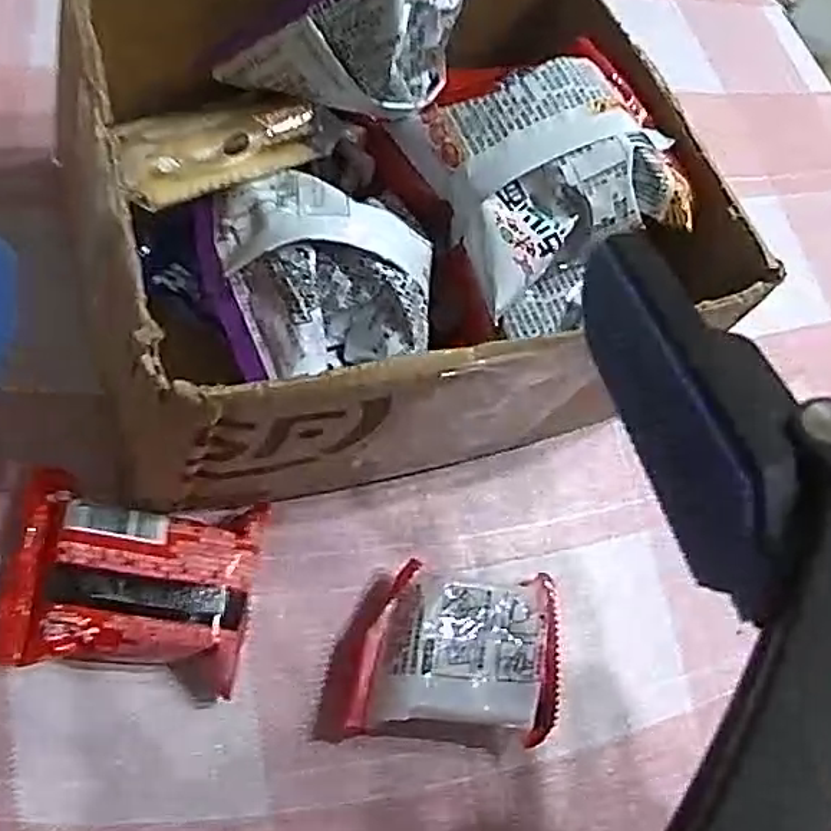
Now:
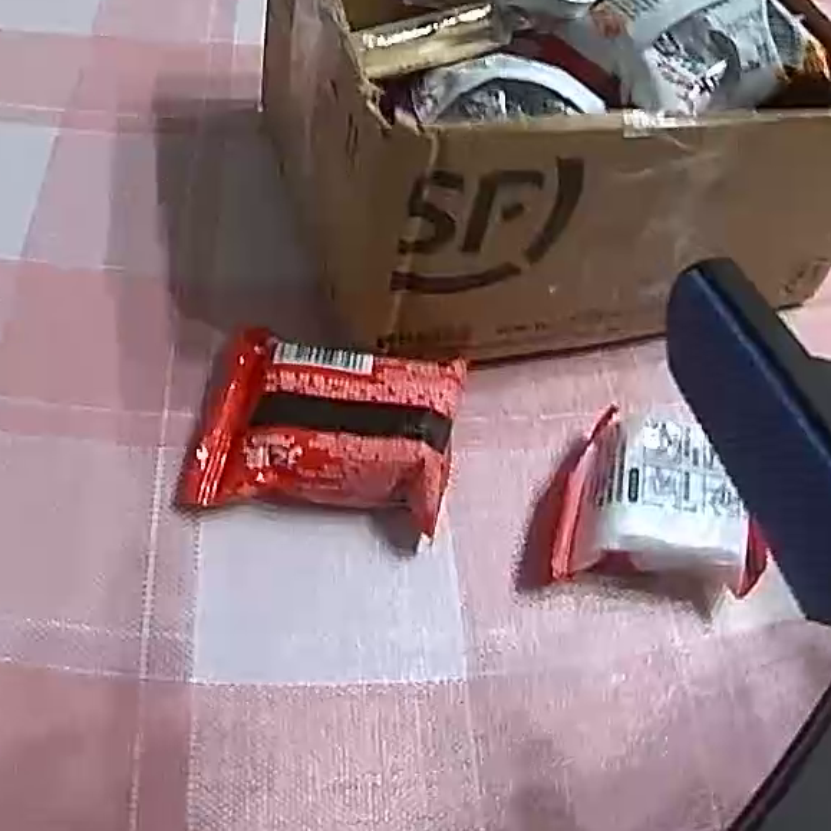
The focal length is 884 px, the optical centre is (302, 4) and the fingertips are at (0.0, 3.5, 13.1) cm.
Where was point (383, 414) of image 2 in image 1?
[176, 591]
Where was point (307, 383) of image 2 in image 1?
[100, 557]
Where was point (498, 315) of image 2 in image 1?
[299, 480]
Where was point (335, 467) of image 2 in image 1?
[131, 644]
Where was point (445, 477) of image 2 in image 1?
[241, 642]
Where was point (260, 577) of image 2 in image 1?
[68, 729]
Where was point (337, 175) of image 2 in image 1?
[120, 366]
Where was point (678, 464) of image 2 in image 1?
[475, 631]
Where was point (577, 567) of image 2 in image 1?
[371, 725]
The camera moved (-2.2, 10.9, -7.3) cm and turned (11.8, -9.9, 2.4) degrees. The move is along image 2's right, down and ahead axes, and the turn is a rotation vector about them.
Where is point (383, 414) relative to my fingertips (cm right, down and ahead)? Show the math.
Same point in image 1: (176, 591)
Lens distortion: too large to triangulate
Estimated depth ≈ 28.5 cm
Right of the camera ≈ 2.9 cm
Down from the camera ≈ 14.4 cm
From the fingertips = (right, down, depth) - fingertips = (2.9, 14.4, 28.5) - (0.0, 3.5, 13.1) = (2.9, 10.9, 15.4) cm
Between the fingers? no
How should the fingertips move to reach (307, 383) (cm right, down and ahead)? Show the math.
Same point in image 1: (100, 557)
Lens distortion: too large to triangulate
Estimated depth ≈ 29.4 cm
Right of the camera ≈ 0.2 cm
Down from the camera ≈ 13.5 cm
From the fingertips = (right, down, depth) - fingertips = (0.2, 13.5, 29.4) - (0.0, 3.5, 13.1) = (0.2, 10.0, 16.3) cm
Between the fingers? no
